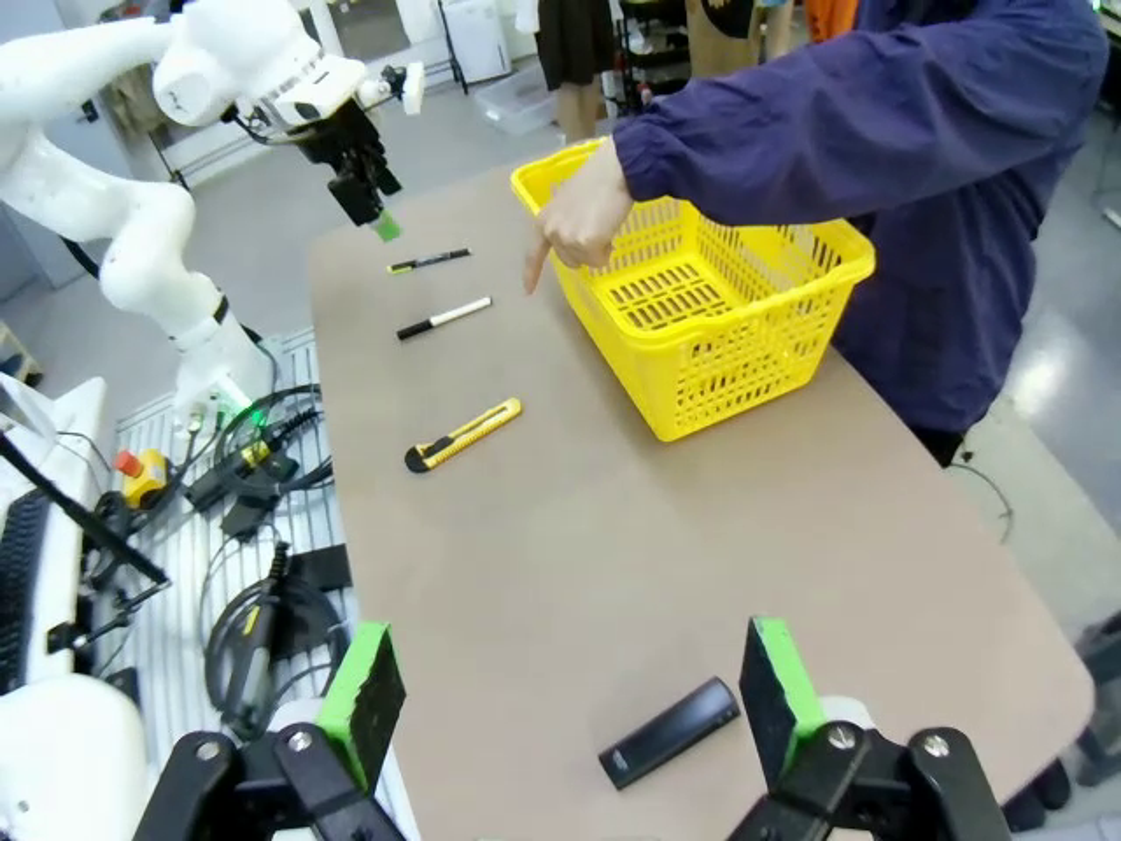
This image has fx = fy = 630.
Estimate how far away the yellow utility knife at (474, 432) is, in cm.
70.5
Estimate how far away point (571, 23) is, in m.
1.940
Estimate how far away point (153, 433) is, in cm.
102.5
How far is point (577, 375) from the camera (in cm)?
73.9
